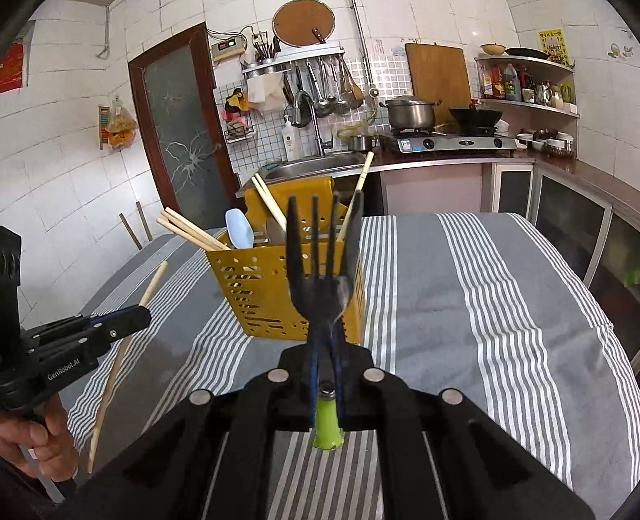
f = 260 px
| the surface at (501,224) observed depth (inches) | 16 |
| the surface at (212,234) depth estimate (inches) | 24 |
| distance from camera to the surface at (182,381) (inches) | 10 |
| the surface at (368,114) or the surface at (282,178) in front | surface at (282,178) |
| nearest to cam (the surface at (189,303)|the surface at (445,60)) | surface at (189,303) |
